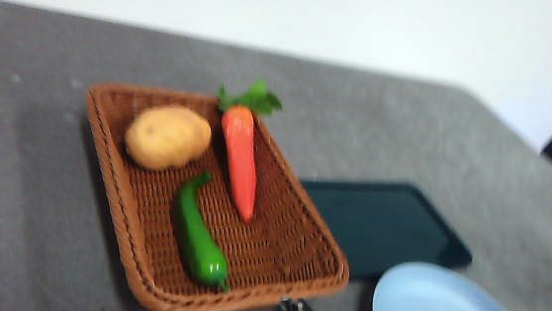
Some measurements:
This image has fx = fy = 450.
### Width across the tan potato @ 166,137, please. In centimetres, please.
About 6.3 cm.

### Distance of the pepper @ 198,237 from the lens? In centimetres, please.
About 40.0 cm.

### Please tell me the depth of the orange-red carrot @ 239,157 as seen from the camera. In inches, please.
About 19.4 in.

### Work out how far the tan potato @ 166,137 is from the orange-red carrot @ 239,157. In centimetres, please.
About 8.1 cm.

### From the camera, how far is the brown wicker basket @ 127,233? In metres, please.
About 0.350 m.

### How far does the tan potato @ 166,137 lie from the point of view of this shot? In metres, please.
About 0.454 m.

